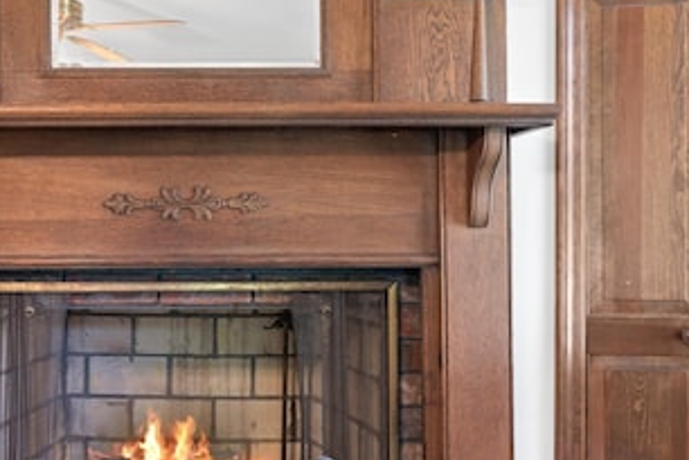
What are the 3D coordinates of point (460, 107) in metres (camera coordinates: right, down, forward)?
(0.21, -0.23, 1.80)

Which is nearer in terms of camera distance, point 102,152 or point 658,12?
point 102,152

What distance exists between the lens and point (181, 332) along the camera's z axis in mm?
1988

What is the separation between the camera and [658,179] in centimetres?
219

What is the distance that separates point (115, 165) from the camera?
1.85 m

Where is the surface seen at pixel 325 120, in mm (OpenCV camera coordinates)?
(-38, -202, 1774)

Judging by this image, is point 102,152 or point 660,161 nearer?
point 102,152

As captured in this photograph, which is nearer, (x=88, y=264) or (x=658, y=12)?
(x=88, y=264)

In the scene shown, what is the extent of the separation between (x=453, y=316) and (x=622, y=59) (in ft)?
2.28

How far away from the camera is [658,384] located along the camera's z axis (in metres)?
2.17

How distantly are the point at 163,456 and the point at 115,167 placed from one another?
25.3 inches

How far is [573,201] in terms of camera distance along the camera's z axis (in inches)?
84.5

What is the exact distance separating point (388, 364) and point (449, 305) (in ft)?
0.59

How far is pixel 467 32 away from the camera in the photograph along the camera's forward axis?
77.7 inches

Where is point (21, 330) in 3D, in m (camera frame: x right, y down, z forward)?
(-0.68, 0.21, 1.92)

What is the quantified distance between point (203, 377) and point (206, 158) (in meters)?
0.47

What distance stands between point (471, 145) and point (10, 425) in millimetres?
1113

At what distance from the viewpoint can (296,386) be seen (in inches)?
80.6

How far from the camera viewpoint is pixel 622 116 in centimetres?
218

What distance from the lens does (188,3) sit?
6.27 feet

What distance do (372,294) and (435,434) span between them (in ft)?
1.02
